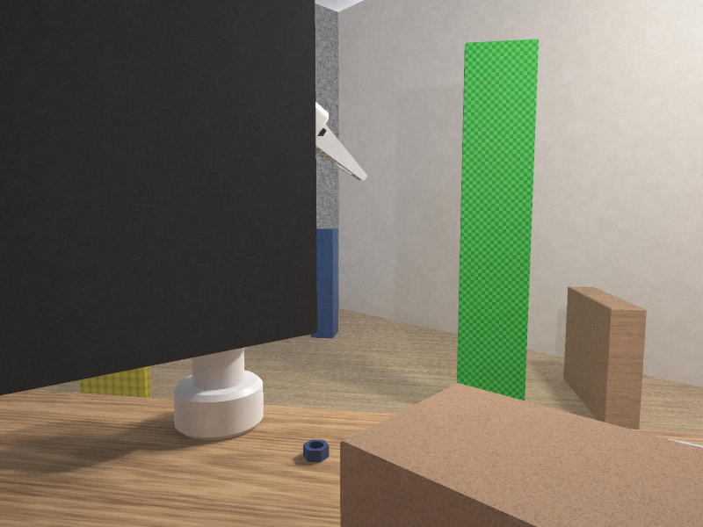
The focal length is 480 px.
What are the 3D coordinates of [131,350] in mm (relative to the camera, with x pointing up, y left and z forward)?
(-40, 101, 218)

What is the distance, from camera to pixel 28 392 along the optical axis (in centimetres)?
45.6

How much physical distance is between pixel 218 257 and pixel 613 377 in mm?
1945

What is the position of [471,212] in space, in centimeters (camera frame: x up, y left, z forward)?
(20.0, -46.8, 185.7)

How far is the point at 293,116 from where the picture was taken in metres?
0.265

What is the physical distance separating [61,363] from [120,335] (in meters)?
0.025

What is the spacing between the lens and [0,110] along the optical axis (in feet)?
0.592

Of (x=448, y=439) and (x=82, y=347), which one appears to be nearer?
(x=82, y=347)

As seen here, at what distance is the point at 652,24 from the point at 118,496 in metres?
2.911

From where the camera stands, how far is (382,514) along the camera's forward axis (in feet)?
0.699

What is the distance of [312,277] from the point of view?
0.282 meters

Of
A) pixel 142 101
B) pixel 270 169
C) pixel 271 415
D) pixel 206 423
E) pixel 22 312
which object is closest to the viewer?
pixel 22 312

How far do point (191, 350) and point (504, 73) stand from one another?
184.7 centimetres

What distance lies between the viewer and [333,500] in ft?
0.929

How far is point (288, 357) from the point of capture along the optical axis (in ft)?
9.061

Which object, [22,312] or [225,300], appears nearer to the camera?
[22,312]

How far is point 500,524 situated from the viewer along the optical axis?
0.571ft
